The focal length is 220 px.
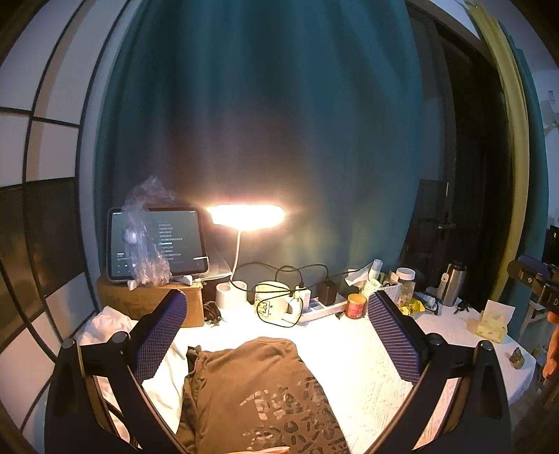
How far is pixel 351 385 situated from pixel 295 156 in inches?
20.95

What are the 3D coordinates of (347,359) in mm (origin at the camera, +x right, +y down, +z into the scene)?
(160, 297, 414)

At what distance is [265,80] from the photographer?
0.44m

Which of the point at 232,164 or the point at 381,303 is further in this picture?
the point at 232,164

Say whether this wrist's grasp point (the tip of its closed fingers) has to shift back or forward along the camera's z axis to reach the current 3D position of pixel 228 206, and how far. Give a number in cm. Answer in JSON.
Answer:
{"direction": "forward", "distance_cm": 27.4}

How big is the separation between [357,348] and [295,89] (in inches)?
25.87

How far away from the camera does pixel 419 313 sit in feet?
1.88

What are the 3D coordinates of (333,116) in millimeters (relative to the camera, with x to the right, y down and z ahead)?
(136, -279, 461)

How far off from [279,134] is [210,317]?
0.49 meters

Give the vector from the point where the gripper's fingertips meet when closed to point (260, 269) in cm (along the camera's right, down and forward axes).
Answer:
(-5.3, 7.7, 49.5)

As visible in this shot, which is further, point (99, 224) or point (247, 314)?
point (247, 314)

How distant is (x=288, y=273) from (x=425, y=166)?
0.65 metres

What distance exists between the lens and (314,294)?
0.64 meters

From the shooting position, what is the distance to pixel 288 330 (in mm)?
527

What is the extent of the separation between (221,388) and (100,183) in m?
0.52

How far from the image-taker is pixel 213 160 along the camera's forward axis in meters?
0.51

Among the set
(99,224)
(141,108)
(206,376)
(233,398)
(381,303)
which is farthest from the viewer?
(141,108)

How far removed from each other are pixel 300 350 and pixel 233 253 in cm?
30.1

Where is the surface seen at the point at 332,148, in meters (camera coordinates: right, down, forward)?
(0.134, -0.203, 0.490)

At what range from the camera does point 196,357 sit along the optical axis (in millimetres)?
358

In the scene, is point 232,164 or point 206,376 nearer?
point 206,376

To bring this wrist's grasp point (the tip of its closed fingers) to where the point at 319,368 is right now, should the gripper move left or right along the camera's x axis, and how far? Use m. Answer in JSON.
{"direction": "right", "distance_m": 0.090}

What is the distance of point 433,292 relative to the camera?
0.65m

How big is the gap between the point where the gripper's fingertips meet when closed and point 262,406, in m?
0.29

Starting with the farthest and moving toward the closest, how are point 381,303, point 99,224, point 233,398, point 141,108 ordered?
point 141,108 > point 99,224 > point 233,398 > point 381,303

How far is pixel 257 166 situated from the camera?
51.4cm

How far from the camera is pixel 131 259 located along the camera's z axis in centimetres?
38.5
